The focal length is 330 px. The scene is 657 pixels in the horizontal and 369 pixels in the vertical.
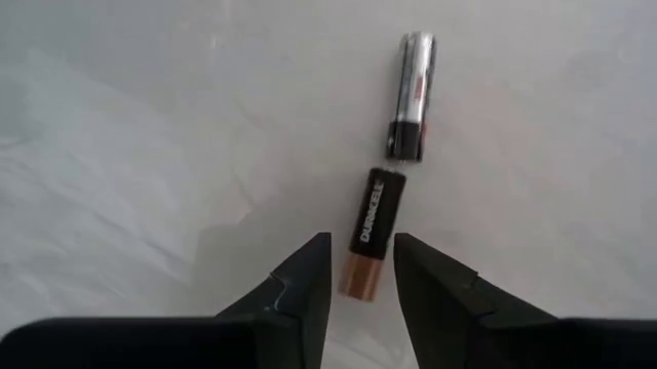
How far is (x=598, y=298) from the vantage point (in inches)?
5.35

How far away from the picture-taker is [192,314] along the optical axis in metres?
0.132

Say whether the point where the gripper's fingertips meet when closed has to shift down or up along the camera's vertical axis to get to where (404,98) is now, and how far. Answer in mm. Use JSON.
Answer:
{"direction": "up", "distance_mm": 53}

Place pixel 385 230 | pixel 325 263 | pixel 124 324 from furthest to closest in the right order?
pixel 385 230
pixel 325 263
pixel 124 324

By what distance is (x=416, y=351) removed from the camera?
0.086 meters

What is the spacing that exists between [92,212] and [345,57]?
4.76 inches

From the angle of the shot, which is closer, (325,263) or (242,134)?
(325,263)

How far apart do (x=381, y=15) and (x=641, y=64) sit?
11.3 cm

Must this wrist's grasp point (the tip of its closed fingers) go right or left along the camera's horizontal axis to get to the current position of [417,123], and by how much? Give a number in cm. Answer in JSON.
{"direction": "right", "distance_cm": 2.4}

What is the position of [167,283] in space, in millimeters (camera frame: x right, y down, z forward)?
(-65, 39, 133)

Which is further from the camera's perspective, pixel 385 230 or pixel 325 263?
pixel 385 230

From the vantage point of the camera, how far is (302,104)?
138 mm

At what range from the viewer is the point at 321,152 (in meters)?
0.137

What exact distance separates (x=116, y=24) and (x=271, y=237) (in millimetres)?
110

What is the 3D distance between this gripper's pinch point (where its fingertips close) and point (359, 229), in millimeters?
18

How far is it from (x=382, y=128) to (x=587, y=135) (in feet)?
0.287

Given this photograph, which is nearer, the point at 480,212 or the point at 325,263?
the point at 325,263

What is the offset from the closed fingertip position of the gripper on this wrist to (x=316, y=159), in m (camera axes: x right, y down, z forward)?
(-0.016, -0.030, 0.028)

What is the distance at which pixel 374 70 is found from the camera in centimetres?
14.0

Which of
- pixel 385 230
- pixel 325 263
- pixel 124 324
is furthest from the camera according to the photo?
pixel 385 230

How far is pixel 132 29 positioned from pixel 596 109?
0.652 ft

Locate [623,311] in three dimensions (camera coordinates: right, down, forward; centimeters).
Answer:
(12.0, 5.1, 13.6)

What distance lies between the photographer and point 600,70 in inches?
5.58

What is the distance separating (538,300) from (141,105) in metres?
0.182

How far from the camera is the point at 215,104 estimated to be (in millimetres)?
137

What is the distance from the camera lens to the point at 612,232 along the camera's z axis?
5.42 inches

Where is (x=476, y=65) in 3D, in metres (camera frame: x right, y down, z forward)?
(0.062, -0.052, 0.141)
